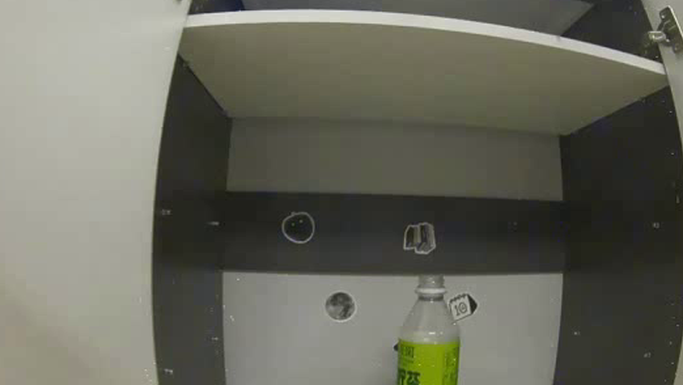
how far away is the point at <636, 364> from the camera in this shot
Report lengths in cm.
=> 34.5
Measure the point at <140, 191> to the point at <589, 337>, straight line. Report lengths in cm.
=> 55.4
Find the distance between the point at <140, 191> and the camera. Report lengths in cm.
=> 26.6
